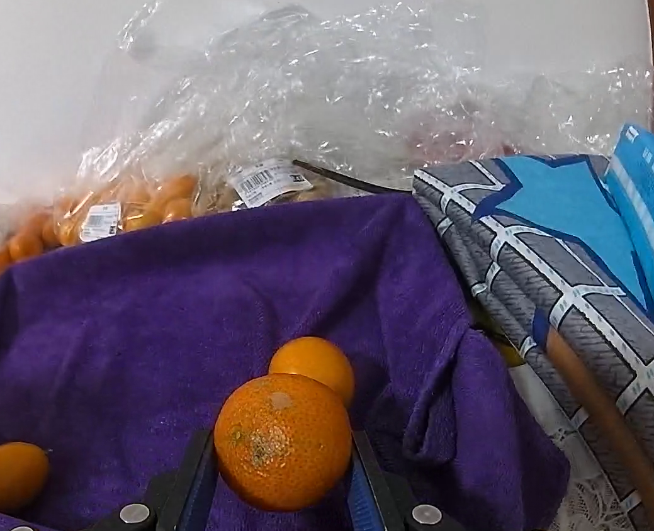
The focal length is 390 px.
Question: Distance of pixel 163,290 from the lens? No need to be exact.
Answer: 0.24m

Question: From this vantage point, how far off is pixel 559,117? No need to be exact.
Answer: 0.32m

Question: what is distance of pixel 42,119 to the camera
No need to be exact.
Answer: 0.35m

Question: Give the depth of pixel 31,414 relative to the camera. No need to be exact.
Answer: 0.16m

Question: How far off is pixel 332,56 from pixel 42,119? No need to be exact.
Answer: 0.33m

